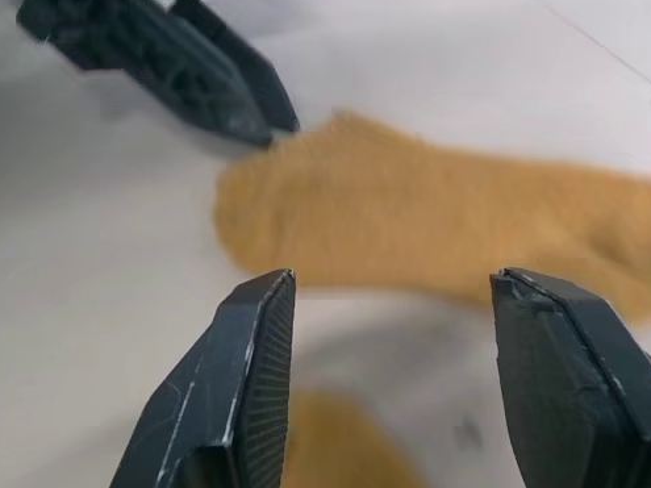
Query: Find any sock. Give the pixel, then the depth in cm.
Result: [458, 217], 19.6 centimeters
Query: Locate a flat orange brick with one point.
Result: There isn't a flat orange brick in this view.
